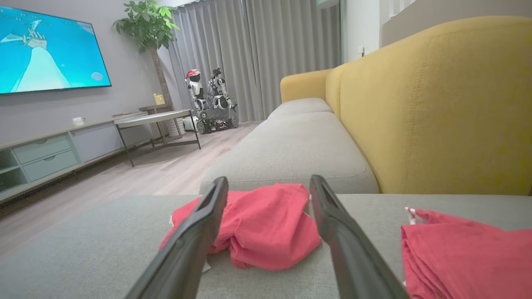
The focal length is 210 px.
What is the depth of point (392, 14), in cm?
134.9
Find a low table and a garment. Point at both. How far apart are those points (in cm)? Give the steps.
Low table: pixel (153, 121), depth ~ 202.6 cm
Garment: pixel (266, 224), depth ~ 24.8 cm
Gap in the image plane ~ 123.3 cm
Depth gap = 202.6 - 24.8 = 177.8 cm
Distance = sqrt(gap in the image plane**2 + depth gap**2) = sqrt(123.3**2 + 177.8**2) = 216.4 cm
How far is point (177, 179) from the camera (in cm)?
163.8
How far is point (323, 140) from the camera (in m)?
0.795
